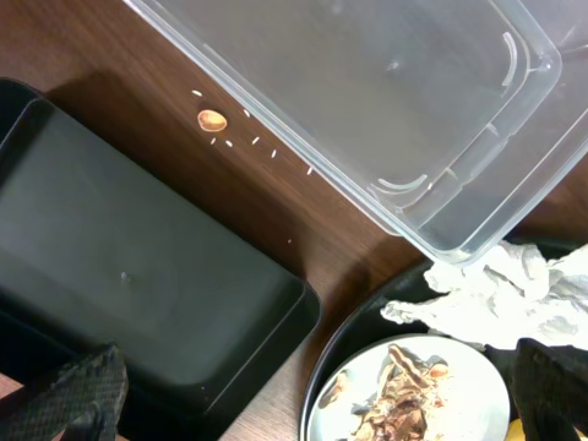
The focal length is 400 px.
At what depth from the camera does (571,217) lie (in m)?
0.33

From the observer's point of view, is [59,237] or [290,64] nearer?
[290,64]

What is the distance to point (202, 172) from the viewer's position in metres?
0.31

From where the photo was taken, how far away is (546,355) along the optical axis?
0.08m

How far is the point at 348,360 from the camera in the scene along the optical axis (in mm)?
334

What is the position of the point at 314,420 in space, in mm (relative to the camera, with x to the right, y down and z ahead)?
(18, 177, 349)

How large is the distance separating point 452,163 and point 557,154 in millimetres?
94

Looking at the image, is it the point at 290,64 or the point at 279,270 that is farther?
the point at 279,270

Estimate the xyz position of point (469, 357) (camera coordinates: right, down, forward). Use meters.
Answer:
(0.155, 0.120, 0.338)

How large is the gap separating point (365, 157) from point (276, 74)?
0.09 metres

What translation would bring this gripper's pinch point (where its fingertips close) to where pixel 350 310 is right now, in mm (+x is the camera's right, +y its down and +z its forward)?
(44, 44, 249)

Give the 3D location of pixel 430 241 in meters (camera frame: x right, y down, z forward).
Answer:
(0.083, 0.013, 0.237)

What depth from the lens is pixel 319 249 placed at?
33.0 centimetres

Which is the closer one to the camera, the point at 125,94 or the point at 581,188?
the point at 125,94

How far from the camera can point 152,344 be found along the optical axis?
1.133 ft

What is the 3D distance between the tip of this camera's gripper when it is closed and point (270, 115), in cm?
23.2

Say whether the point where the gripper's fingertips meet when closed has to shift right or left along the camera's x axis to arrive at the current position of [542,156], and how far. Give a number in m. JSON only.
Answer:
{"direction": "right", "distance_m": 0.146}

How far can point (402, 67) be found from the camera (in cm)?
29.6

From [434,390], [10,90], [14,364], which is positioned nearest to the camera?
[10,90]

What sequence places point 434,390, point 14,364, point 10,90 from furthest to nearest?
point 434,390
point 14,364
point 10,90

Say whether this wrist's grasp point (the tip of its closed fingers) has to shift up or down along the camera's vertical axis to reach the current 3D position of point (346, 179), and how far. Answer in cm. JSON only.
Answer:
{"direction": "up", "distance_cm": 6.6}

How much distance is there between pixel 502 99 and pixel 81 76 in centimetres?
31.7

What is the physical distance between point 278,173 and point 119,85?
0.430 ft

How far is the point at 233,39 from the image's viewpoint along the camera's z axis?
0.29 m

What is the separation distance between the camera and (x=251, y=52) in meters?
0.29

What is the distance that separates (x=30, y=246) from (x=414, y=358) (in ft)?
1.08

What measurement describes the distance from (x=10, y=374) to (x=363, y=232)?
0.935ft
